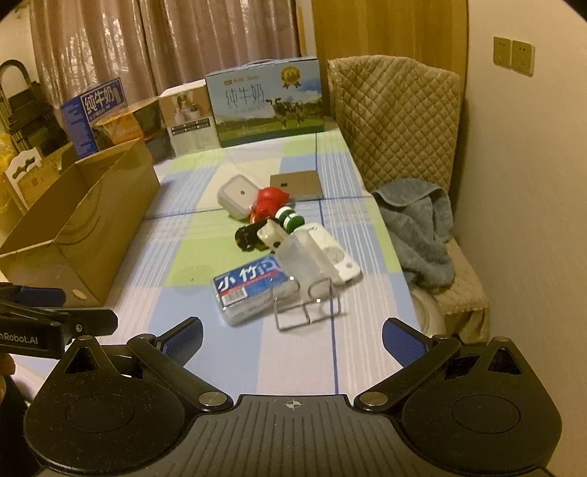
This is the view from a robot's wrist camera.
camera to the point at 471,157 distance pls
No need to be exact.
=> 75 cm
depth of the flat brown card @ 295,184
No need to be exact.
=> 48 cm
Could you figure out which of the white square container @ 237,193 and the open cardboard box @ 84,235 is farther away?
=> The white square container
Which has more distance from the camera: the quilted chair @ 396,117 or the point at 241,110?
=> The quilted chair @ 396,117
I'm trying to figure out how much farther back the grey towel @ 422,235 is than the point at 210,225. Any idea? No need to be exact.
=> 27 cm
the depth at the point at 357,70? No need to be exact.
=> 63 cm
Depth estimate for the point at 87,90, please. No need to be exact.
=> 54 cm
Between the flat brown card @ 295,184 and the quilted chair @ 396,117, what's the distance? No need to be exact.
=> 47 cm
